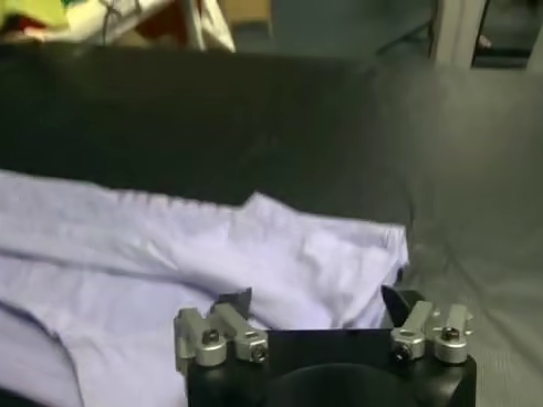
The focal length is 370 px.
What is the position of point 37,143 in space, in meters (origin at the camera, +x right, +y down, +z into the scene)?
(-0.368, -0.095, 0.604)

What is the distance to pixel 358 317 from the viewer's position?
0.970 feet

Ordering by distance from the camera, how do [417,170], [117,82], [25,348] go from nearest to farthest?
[25,348] → [417,170] → [117,82]

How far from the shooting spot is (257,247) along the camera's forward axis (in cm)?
37.9

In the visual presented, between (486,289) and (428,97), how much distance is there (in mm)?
354

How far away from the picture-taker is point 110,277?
0.38 metres

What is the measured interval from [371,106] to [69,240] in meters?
0.45

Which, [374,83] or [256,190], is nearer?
[256,190]

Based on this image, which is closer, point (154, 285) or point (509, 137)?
point (154, 285)

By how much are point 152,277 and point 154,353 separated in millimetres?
83

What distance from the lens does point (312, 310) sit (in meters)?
0.31

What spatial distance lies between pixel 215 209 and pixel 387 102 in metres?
0.33

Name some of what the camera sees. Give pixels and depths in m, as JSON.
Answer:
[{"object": "shirt", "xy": [166, 249], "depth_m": 0.384}]

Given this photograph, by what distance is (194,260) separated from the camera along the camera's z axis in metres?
0.37

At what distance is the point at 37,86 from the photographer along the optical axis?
0.78m

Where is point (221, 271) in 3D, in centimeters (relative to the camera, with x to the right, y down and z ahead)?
(-4.6, 6.4, 34.8)

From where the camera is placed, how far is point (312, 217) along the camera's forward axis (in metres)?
0.40

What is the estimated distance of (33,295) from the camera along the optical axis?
1.229ft
